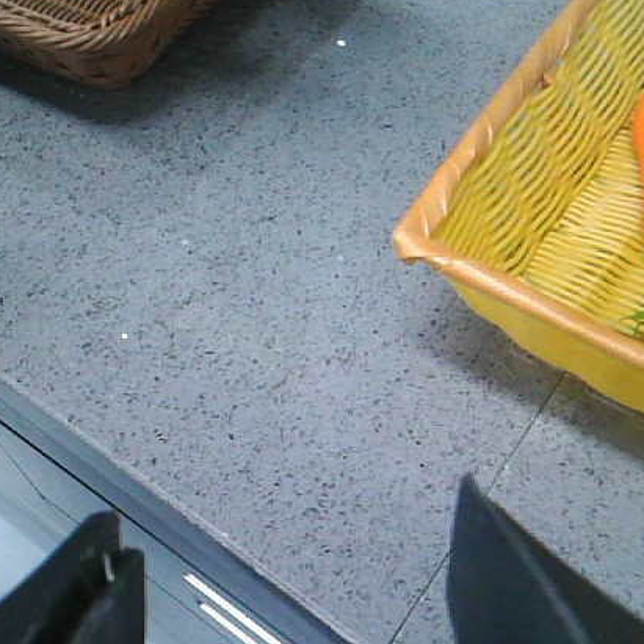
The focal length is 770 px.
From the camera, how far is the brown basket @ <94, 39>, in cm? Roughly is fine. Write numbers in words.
thirty-nine centimetres
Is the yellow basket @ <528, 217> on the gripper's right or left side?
right
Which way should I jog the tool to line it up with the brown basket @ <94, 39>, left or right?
left
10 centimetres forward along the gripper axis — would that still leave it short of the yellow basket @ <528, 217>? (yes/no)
yes
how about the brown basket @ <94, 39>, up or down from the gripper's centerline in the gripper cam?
up
